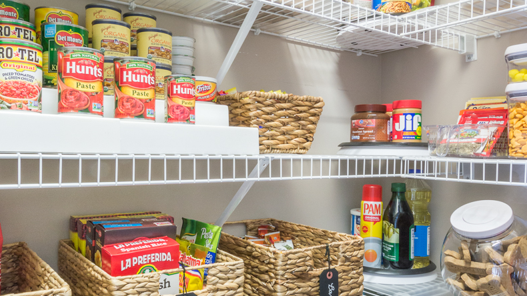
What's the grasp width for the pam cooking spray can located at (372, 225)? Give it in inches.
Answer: 2.2 inches.
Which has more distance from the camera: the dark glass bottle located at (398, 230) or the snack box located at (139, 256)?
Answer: The dark glass bottle.
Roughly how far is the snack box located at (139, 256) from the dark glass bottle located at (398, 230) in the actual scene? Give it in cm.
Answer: 75.7 centimeters.
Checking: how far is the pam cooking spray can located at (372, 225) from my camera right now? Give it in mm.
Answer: 1491 millimeters.
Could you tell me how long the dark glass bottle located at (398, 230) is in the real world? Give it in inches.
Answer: 8.7 inches.
